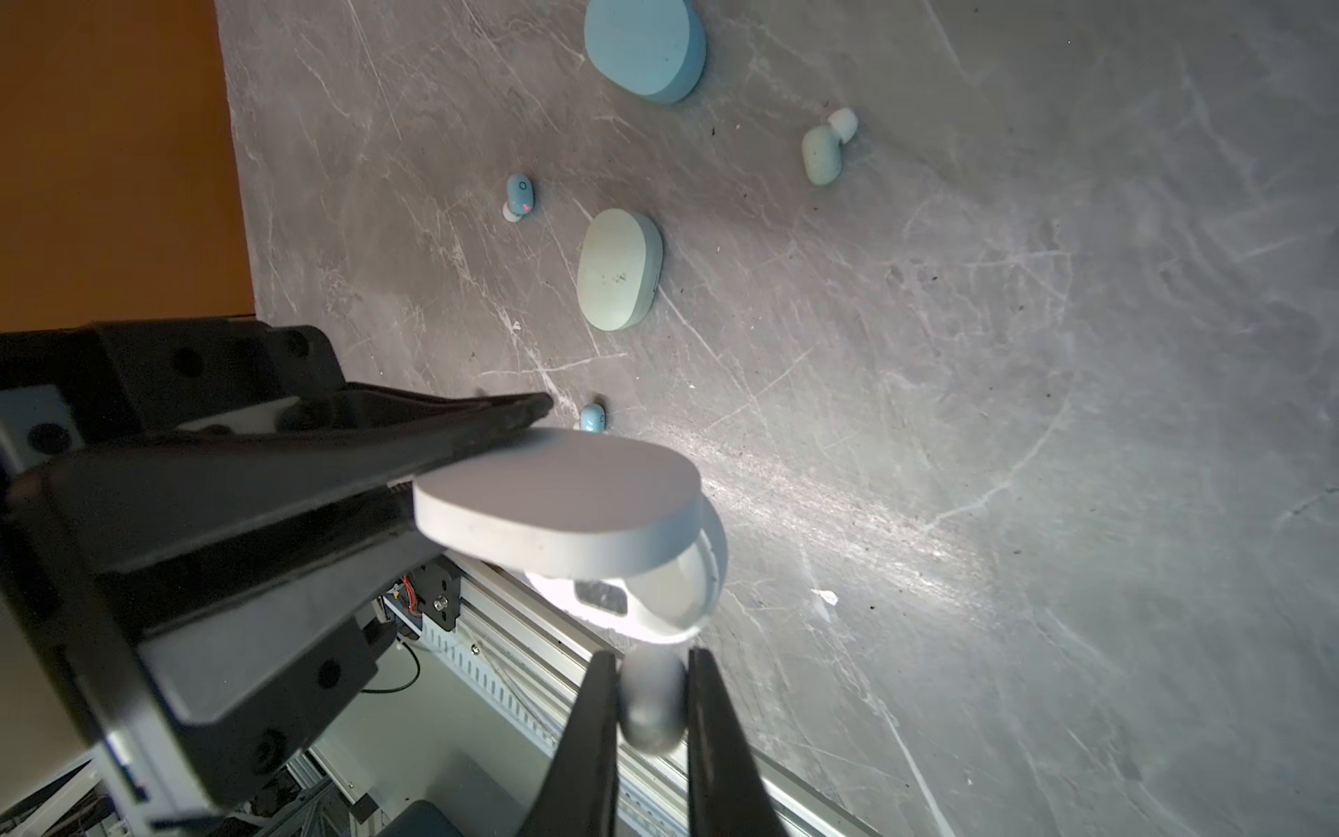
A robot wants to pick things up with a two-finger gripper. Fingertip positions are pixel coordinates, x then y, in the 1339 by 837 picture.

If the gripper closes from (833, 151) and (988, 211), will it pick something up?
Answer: No

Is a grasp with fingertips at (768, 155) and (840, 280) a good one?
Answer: No

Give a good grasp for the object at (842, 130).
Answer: [[785, 141], [876, 156]]

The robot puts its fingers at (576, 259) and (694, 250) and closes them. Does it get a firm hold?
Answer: Yes

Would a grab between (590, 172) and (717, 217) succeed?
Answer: No

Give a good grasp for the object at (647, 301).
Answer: [[617, 341], [646, 195]]

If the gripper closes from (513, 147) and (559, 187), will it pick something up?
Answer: No

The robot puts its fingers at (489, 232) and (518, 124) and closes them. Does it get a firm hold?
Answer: No

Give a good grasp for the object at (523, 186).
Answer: [[508, 249], [543, 145]]

